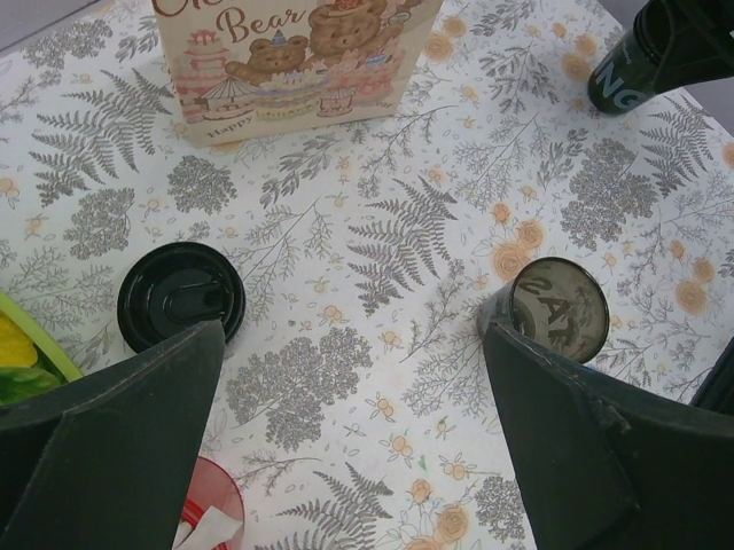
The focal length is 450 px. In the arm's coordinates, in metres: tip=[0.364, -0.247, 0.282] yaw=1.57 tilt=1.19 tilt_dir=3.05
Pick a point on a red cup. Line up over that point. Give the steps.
Red cup: pixel (212, 487)
Spot straight below the gripper: (292, 385)
Gap right in the image ≈ -0.060 m
Gap up in the image ≈ -0.081 m
Image right, in the arm's axes = (cos(yaw), sin(yaw)) = (cos(1.57), sin(1.57)) = (0.001, 1.000)
Image up, in the arm's axes = (-sin(yaw), cos(yaw)) = (-1.000, 0.001)
Move = gap right × image right + gap up × image up = -0.060 × (0.001, 1.000) + (-0.081) × (-1.000, 0.001) = (0.081, -0.060) m
Target = tip + move = (0.364, -0.247) + (0.081, -0.060) = (0.445, -0.307) m
Distance to move = √(0.081² + (-0.060)²) = 0.101 m
Lined up before the move (within 0.02 m)? 0.101 ≥ 0.02, so no
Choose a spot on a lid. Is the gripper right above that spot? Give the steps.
Lid: pixel (185, 285)
Spot straight below the gripper: (292, 385)
Gap right in the image ≈ -0.092 m
Gap up in the image ≈ 0.071 m
Image right, in the arm's axes = (cos(yaw), sin(yaw)) = (cos(1.57), sin(1.57)) = (0.001, 1.000)
Image up, in the arm's axes = (-sin(yaw), cos(yaw)) = (-1.000, 0.001)
Move = gap right × image right + gap up × image up = -0.092 × (0.001, 1.000) + 0.071 × (-1.000, 0.001) = (-0.071, -0.092) m
Target = tip + move = (0.364, -0.247) + (-0.071, -0.092) = (0.293, -0.339) m
Distance to move = √((-0.071)² + (-0.092)²) = 0.116 m
Lined up (within 0.02 m)? 0.116 ≥ 0.02, so no
